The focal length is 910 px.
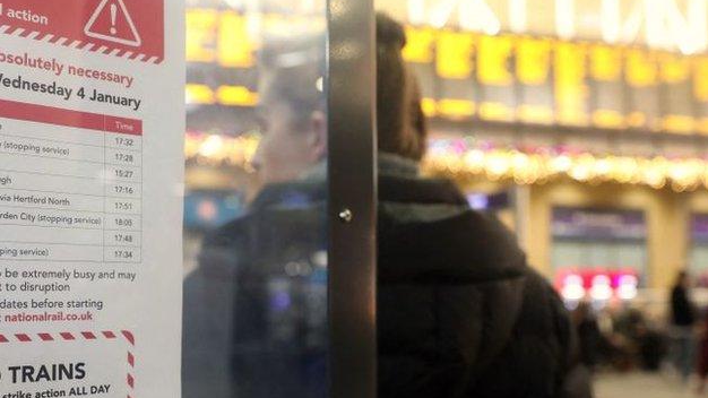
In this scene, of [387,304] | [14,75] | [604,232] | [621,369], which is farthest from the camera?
[604,232]

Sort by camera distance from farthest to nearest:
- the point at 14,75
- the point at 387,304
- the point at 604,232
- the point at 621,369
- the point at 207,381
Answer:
the point at 604,232 > the point at 621,369 > the point at 387,304 > the point at 207,381 > the point at 14,75

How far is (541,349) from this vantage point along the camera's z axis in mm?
1883

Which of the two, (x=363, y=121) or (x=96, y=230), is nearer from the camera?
(x=96, y=230)

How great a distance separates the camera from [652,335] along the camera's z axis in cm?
1431

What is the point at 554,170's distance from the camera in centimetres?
1561

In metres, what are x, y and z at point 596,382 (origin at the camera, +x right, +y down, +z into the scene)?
(3.40, 2.59, 13.10)

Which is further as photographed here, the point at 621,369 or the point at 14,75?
the point at 621,369

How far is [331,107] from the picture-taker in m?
1.34

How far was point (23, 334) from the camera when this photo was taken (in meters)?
1.03

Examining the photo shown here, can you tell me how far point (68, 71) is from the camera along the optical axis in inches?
43.0

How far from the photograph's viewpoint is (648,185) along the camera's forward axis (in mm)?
17367

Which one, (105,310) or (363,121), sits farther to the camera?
(363,121)

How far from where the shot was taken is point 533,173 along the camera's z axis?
1541 cm

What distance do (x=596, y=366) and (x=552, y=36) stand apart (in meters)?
5.09

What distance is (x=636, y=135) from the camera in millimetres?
16141

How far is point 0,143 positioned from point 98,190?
135 millimetres

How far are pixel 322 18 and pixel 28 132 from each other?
50cm

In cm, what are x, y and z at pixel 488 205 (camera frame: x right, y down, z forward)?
(100, 5, 696)

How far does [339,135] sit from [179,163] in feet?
0.84

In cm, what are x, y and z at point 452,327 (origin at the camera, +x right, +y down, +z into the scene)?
(19, 25, 177)

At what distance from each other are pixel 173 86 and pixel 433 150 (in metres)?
12.9

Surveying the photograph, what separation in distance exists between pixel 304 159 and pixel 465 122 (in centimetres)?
1314
